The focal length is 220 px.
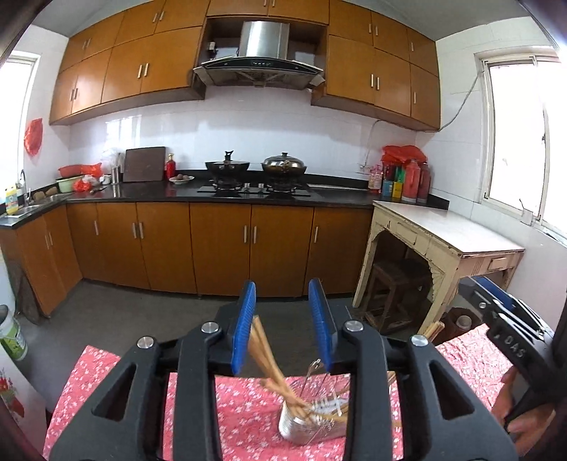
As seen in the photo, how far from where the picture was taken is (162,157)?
4.878 feet

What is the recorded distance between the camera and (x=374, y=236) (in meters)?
1.268

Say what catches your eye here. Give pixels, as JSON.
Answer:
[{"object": "red floral counter", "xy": [248, 418]}, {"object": "metal holder", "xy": [301, 426]}]

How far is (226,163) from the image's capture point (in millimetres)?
1277

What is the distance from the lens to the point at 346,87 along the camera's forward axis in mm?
1205

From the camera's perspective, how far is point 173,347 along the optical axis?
7.1 centimetres

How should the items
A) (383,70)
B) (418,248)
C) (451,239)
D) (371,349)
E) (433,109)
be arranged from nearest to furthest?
1. (371,349)
2. (451,239)
3. (418,248)
4. (383,70)
5. (433,109)

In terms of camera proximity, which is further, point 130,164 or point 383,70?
point 130,164

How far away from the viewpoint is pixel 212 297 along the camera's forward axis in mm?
1451

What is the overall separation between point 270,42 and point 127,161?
1.458 metres

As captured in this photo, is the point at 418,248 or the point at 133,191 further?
the point at 133,191

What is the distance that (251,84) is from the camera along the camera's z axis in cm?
140.4

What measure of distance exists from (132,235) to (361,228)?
4.915ft

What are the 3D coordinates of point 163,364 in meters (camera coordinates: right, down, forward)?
(-0.047, 0.052, 0.064)

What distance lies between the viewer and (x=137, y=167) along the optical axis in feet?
4.796

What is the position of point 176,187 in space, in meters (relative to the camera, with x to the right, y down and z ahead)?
(-0.731, -0.296, 1.361)

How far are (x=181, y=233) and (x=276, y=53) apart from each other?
135.0cm

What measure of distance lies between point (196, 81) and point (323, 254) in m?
1.475
